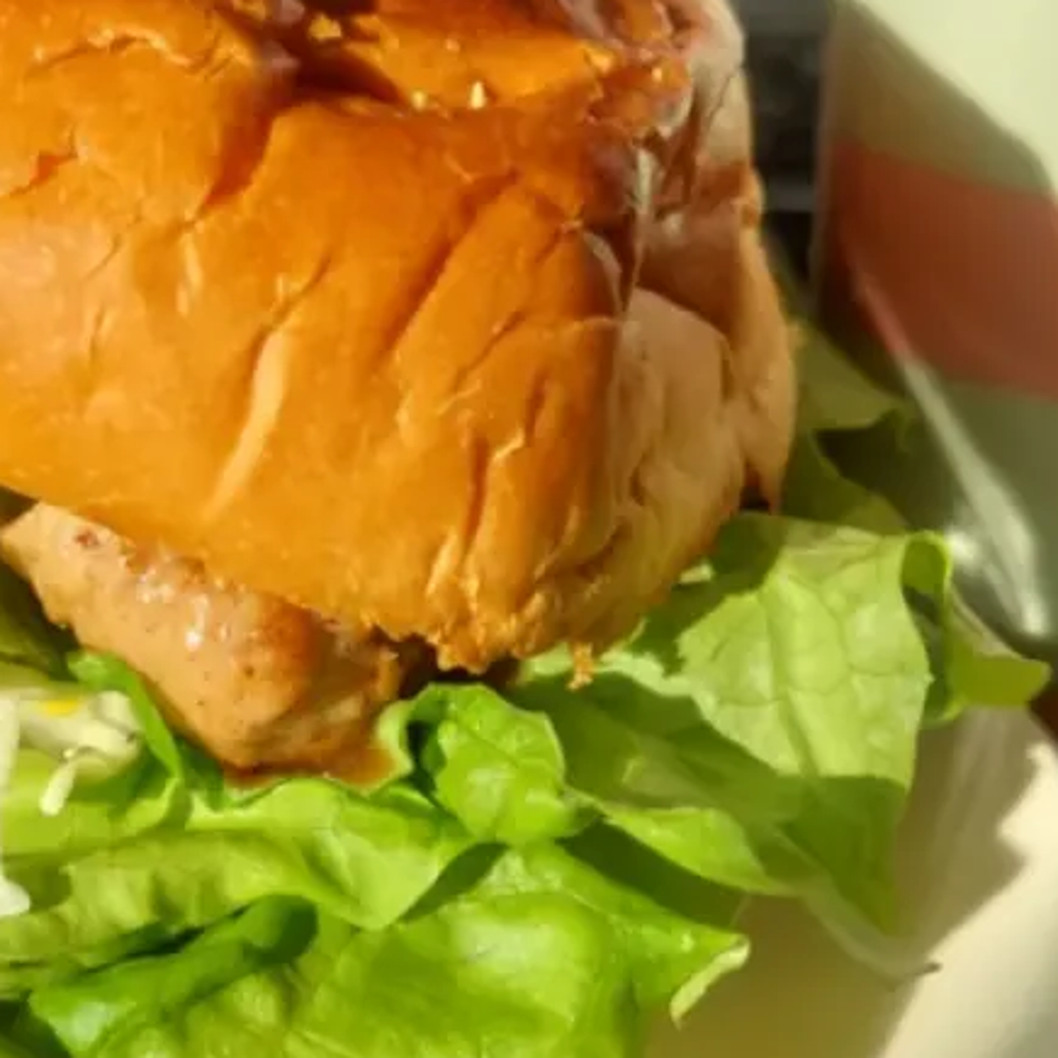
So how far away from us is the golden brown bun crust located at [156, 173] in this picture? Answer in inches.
Approximately 11 inches.
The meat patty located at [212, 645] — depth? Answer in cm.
The meat patty located at [212, 645] sits about 30 centimetres away.
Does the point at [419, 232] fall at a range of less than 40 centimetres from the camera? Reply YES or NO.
YES
